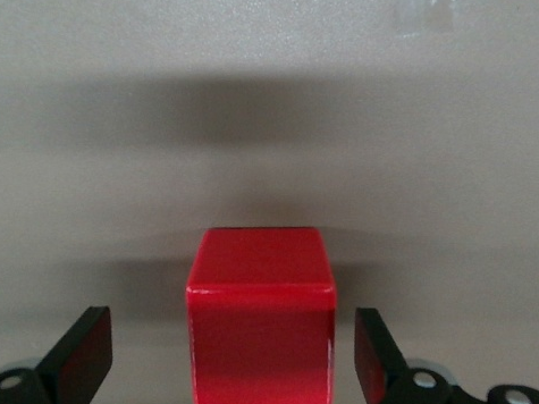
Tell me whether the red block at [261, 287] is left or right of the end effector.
Right.

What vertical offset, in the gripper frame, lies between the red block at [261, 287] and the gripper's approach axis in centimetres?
2.0 centimetres up.

